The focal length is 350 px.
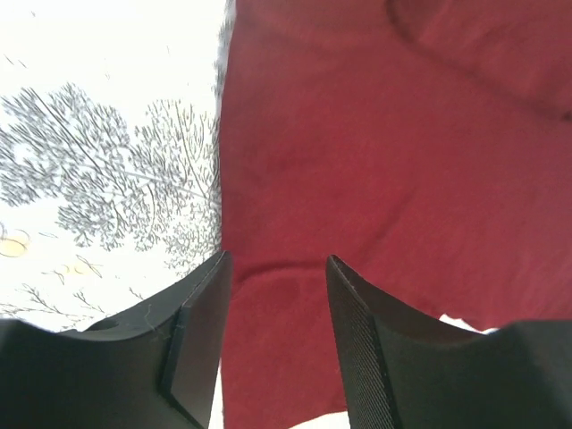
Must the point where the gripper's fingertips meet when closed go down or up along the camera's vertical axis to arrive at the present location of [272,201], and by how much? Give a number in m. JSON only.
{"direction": "up", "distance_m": 0.027}

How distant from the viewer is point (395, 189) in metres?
0.218

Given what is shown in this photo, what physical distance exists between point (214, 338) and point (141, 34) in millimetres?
116

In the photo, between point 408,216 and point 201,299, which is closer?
point 201,299

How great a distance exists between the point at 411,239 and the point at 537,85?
124 millimetres

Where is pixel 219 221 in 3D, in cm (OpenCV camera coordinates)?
(-3.1, 0.2, 18.5)

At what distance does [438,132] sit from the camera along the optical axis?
0.687 feet

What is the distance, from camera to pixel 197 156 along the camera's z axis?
16.4 cm

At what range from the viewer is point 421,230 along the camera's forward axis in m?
0.247

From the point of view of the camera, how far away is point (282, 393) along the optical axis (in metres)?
0.281

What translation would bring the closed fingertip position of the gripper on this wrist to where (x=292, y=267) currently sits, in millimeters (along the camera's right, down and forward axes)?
(10, 13, 69)

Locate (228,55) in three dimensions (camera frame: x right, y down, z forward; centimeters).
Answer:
(-2.2, -6.9, 14.8)

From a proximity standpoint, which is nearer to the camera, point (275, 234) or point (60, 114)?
point (60, 114)

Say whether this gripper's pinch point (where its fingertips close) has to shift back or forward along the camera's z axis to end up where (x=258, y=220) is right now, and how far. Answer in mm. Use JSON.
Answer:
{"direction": "forward", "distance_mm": 43}

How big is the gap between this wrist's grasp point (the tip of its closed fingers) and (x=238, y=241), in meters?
0.049

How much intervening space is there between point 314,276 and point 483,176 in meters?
0.139

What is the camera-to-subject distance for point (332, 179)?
0.646 ft

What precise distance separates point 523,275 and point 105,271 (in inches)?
14.26

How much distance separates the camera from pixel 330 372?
291 millimetres

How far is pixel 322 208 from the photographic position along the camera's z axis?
0.204 m

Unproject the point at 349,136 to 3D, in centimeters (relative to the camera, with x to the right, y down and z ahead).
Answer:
(3.7, -4.4, 18.7)

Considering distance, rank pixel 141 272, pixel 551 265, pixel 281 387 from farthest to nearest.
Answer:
pixel 551 265
pixel 281 387
pixel 141 272

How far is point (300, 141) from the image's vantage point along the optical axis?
17.8 cm

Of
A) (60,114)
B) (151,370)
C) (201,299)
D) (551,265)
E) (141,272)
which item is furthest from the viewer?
(551,265)

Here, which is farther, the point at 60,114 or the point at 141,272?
the point at 141,272

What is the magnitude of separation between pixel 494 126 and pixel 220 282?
8.07 inches
